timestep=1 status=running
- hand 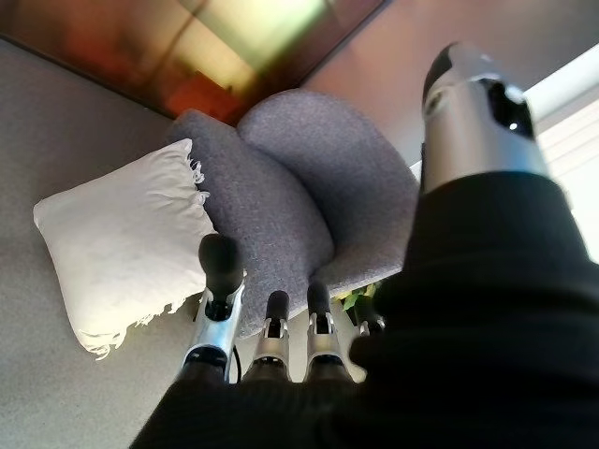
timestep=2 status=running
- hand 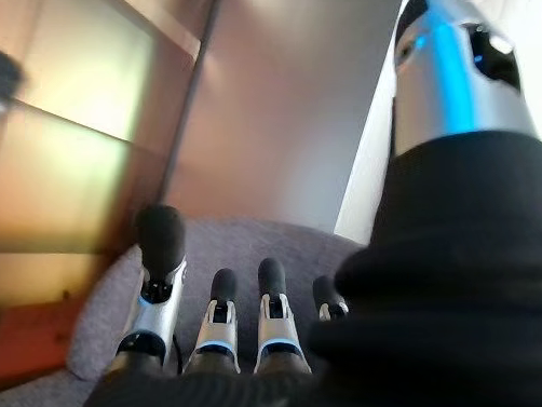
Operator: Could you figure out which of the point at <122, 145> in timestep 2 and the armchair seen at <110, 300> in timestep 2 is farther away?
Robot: The point at <122, 145> in timestep 2.
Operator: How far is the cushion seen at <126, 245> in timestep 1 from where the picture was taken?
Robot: Around 60.3 cm.
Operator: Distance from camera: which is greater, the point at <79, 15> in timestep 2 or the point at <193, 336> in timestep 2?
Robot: The point at <79, 15> in timestep 2.
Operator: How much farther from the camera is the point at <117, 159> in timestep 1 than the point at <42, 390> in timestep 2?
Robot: 46.8 cm.
